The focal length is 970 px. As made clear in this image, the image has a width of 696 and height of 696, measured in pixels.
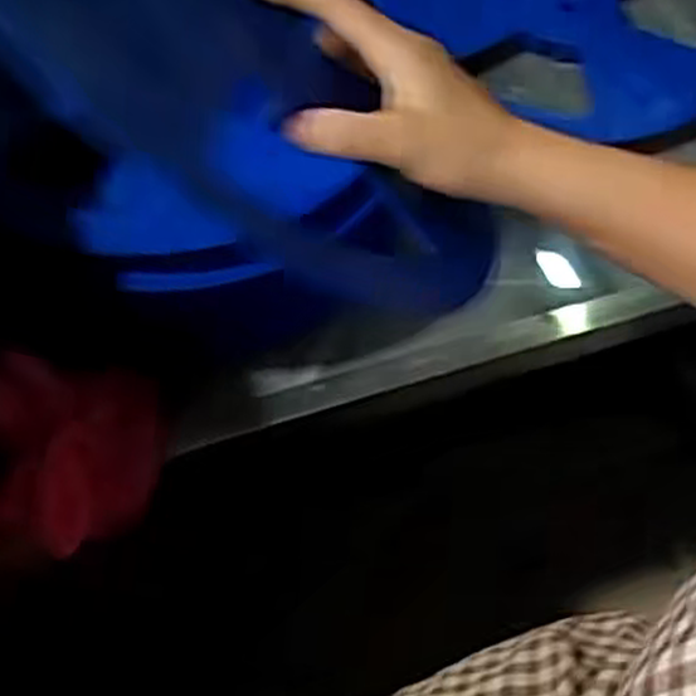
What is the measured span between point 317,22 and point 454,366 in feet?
0.969

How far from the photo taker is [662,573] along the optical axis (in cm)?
107.3

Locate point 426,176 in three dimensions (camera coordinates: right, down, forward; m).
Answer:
(0.038, -0.078, 0.463)

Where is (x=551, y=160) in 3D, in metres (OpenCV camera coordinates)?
(0.097, -0.087, 0.460)

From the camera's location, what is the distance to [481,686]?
0.525 meters

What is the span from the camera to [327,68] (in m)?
0.511

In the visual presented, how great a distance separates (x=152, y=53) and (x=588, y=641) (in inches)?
15.28

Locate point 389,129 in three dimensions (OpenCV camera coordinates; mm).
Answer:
(21, -98, 457)

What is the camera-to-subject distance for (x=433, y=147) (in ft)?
1.499

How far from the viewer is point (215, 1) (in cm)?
48.6

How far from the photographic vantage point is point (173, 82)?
0.522 metres

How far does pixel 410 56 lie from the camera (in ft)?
1.552

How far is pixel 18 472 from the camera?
59.3cm

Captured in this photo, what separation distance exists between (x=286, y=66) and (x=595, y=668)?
35.3 centimetres

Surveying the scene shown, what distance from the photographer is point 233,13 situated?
0.490 metres
